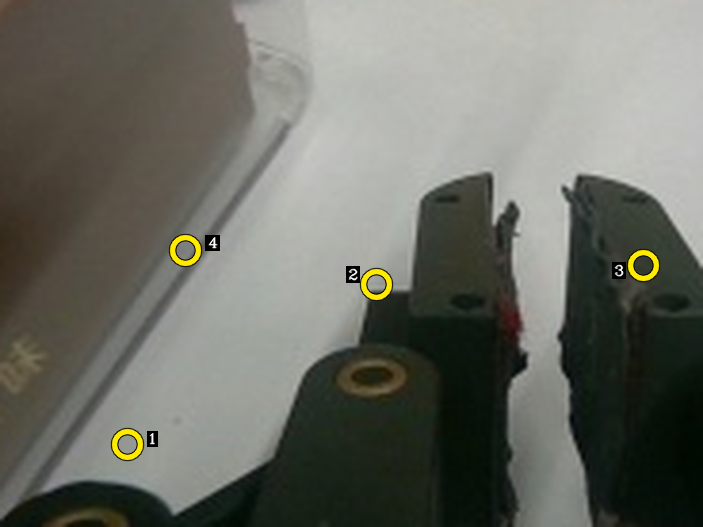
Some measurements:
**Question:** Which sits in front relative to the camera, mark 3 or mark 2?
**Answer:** mark 3

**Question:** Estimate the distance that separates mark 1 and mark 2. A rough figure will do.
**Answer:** about 2in

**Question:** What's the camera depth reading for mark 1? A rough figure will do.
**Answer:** about 5in

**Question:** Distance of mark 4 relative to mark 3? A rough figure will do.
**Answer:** about 3in

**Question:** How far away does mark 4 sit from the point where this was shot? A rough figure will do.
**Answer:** about 5in

